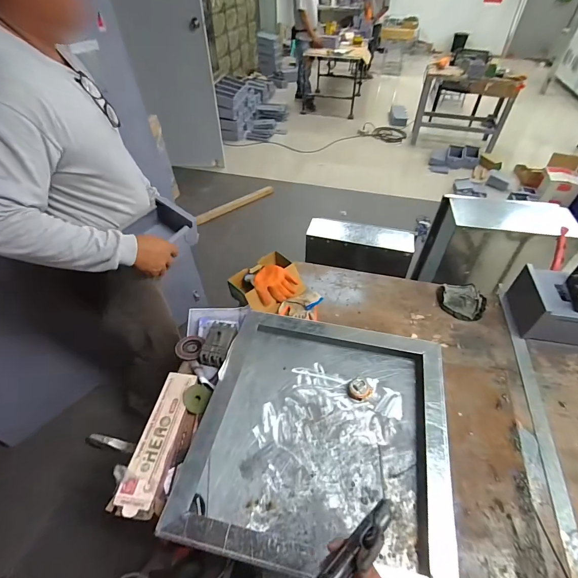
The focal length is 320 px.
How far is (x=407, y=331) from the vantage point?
1084 millimetres

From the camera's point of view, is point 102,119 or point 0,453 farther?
point 0,453

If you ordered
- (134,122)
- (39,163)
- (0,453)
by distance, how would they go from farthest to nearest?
(0,453), (134,122), (39,163)

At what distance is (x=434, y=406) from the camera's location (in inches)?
31.91

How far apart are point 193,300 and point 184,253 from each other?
0.945 ft

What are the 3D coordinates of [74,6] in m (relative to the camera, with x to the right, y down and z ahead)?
(-0.445, -0.588, 0.691)

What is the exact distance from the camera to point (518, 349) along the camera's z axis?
1015 mm

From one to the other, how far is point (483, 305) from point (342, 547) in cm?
98.7

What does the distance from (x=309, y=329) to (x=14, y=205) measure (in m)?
0.75

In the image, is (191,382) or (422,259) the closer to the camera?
(191,382)

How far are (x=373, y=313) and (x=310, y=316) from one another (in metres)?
0.22

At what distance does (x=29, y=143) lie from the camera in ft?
2.10

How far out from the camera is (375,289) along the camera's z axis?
1199 millimetres

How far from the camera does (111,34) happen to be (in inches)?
43.69

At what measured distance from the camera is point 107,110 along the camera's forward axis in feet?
2.78

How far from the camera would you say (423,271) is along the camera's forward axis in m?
1.75

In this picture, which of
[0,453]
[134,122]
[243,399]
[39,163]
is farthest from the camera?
[0,453]

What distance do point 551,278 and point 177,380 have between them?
1281mm

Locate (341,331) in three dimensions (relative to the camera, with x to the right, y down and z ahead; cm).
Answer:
(16.6, 13.4, 99.6)

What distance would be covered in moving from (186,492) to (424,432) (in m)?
0.58

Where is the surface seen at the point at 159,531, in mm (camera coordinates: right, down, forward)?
(-268, 509, 675)

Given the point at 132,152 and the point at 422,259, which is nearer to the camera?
the point at 132,152

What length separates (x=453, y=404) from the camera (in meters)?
0.89
